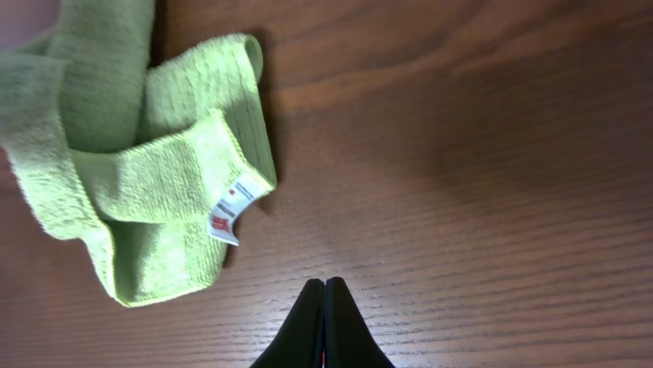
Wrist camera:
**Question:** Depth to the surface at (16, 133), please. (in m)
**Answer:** Depth: 0.155 m.

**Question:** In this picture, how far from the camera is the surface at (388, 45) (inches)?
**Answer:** The depth is 7.2 in.

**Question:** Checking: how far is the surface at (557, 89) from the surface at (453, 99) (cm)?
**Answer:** It comes to 4.8 cm.

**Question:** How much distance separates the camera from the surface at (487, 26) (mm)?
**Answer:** It's about 169 mm away.

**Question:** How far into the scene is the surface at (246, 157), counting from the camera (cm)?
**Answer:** I'd say 18.1 cm.

